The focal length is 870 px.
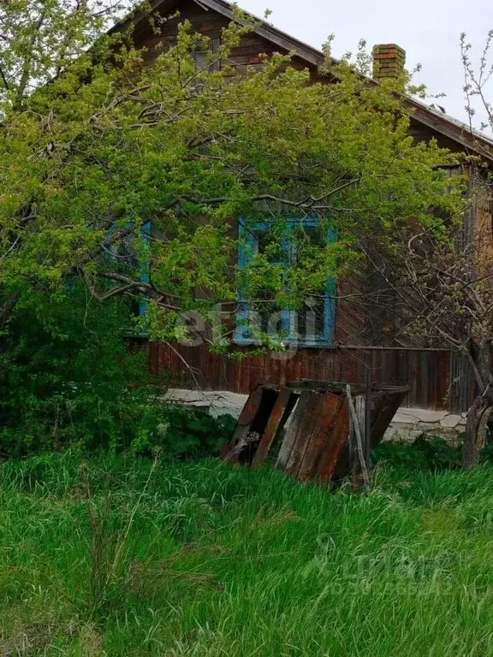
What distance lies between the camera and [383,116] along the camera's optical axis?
25.2 ft

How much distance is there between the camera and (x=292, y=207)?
8117mm

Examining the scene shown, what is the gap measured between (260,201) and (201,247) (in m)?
1.93

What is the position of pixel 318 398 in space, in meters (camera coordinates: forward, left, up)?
(7.60, -0.63, -0.61)

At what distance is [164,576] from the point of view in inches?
183

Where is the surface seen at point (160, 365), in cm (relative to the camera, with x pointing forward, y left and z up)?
(1181, 117, -51)

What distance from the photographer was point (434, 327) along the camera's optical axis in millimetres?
7746

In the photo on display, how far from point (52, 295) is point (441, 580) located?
3657 mm

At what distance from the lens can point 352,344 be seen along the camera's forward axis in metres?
10.9

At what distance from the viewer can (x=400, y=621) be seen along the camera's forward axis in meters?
4.28

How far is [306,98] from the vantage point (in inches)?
274

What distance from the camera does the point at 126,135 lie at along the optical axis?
6730 millimetres

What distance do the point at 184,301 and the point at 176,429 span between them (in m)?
2.43

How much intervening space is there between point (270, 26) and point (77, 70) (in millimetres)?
4328

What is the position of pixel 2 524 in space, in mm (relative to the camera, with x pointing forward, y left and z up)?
(5617, 1580, -1270)

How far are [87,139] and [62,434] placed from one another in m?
2.55

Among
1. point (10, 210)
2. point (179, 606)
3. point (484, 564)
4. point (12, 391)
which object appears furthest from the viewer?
point (12, 391)

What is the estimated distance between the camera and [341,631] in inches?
164

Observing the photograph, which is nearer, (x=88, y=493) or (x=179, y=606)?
(x=179, y=606)

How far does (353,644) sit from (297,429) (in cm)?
360

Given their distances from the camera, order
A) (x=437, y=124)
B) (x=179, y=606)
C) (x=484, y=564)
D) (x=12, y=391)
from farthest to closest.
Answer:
(x=437, y=124), (x=12, y=391), (x=484, y=564), (x=179, y=606)

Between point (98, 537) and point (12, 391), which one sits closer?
point (98, 537)

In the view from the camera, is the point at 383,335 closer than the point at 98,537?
No
